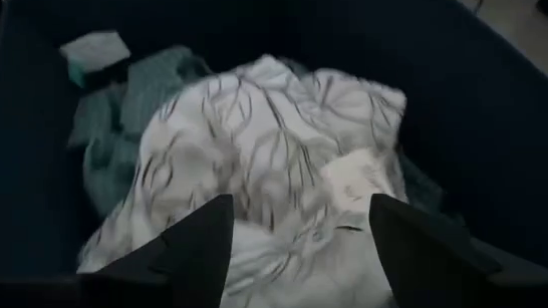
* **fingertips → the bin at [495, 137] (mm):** 164
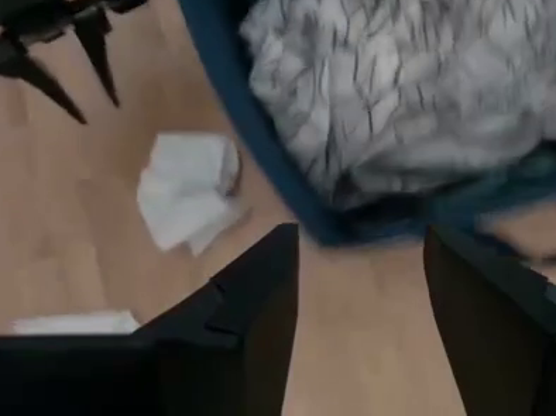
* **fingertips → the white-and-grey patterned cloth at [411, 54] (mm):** 209
